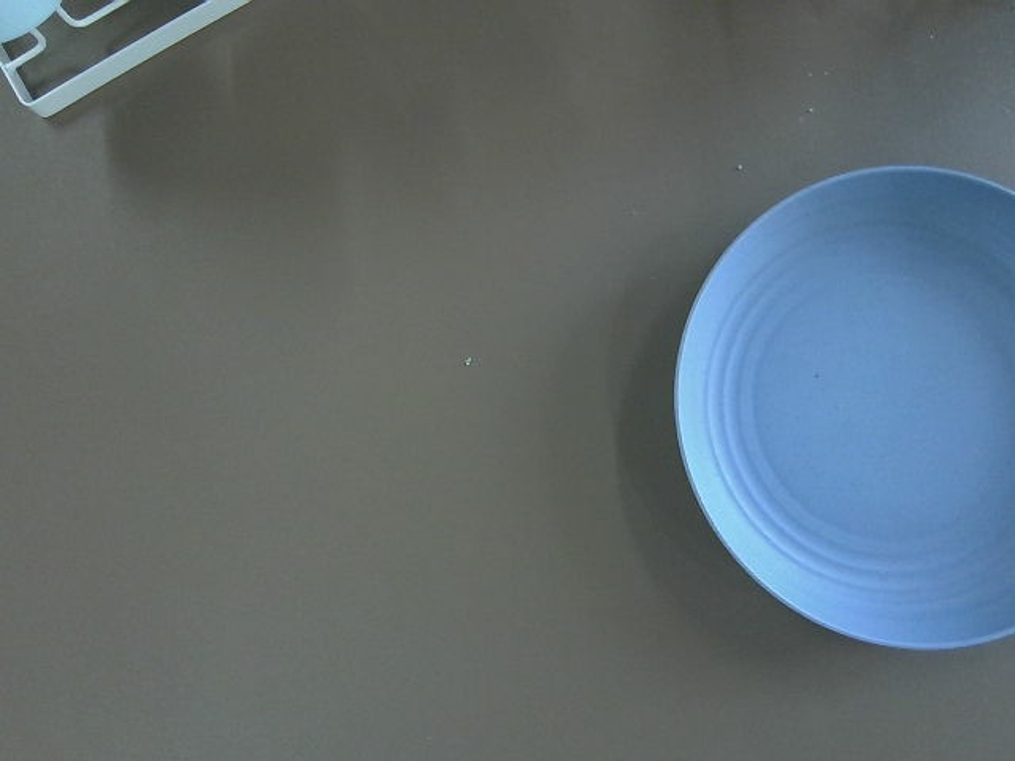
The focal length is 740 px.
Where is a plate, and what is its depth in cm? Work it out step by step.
Pixel: (844, 395)
Edges: (844, 175), (844, 633)
Size in the image = 633 − 175 = 458 px
Physical size ≈ 21.4 cm
Distance from the camera = focal length × physical size / size in the image = 740 × 21.4 / 458 = 34.6 cm
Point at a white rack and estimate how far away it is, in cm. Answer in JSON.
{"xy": [181, 24], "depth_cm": 38.4}
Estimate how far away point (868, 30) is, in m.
0.39
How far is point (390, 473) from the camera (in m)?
0.37
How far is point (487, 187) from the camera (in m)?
0.38
